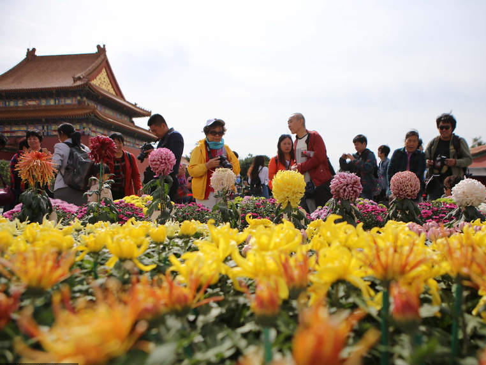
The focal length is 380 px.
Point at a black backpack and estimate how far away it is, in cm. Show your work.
Location: (78, 168)
Endpoints: (76, 145), (78, 190)
Size in pixels = √((78 − 76)² + (190 − 145)²) = 45 px
Actual size ≈ 47.4 cm
Depth = focal length × actual size / size in pixels = 380 × 47.4 / 45 = 400.3 cm
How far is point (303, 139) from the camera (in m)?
4.193
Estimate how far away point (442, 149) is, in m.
4.186
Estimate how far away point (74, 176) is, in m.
4.085
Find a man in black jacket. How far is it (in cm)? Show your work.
Location: (169, 144)
Endpoints: (160, 114), (174, 202)
Size in pixels = √((174 − 160)² + (202 − 114)²) = 89 px
Actual size ≈ 93.4 cm
Depth = focal length × actual size / size in pixels = 380 × 93.4 / 89 = 398.8 cm
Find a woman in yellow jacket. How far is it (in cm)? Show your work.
Location: (210, 162)
Endpoints: (201, 204), (219, 119)
Size in pixels = √((219 − 201)² + (204 − 119)²) = 87 px
Actual size ≈ 90.8 cm
Depth = focal length × actual size / size in pixels = 380 × 90.8 / 87 = 396.6 cm
